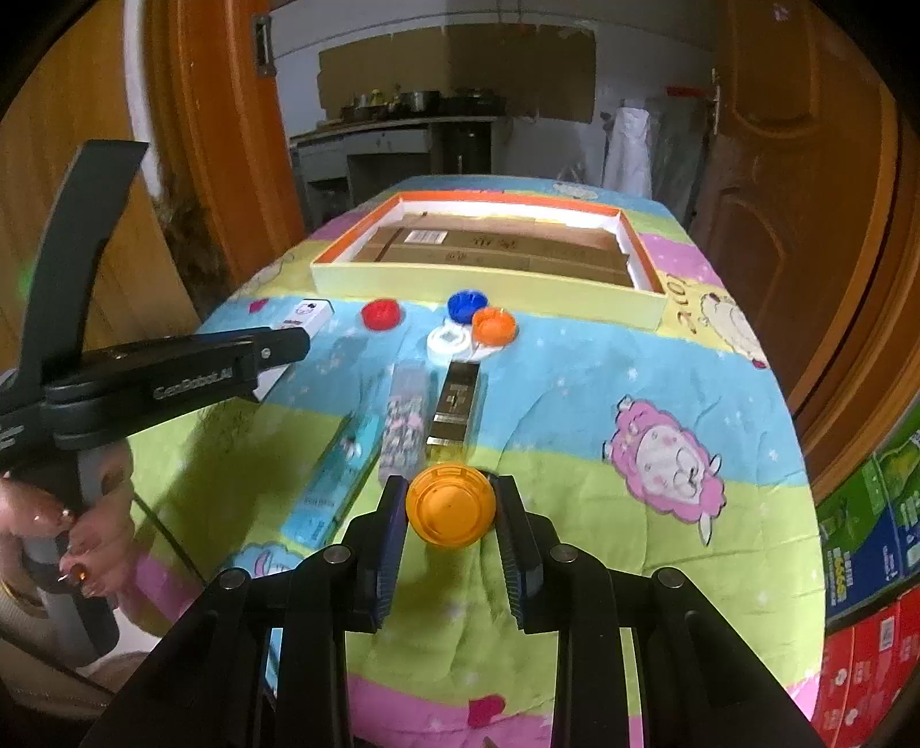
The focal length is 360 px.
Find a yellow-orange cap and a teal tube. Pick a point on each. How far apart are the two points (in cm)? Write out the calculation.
Yellow-orange cap: pixel (451, 504), depth ≈ 10.5 cm
Teal tube: pixel (332, 477), depth ≈ 16.7 cm
Offset in the image plane ≈ 6.0 cm
Depth offset = 16.7 - 10.5 = 6.2 cm
Distance = sqrt(offset in the image plane^2 + depth offset^2) = sqrt(6.0^2 + 6.2^2) = 8.6 cm
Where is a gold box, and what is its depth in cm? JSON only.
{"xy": [456, 403], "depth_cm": 18.5}
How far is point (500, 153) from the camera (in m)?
1.558
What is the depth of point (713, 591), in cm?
11.7
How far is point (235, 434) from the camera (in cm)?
19.7
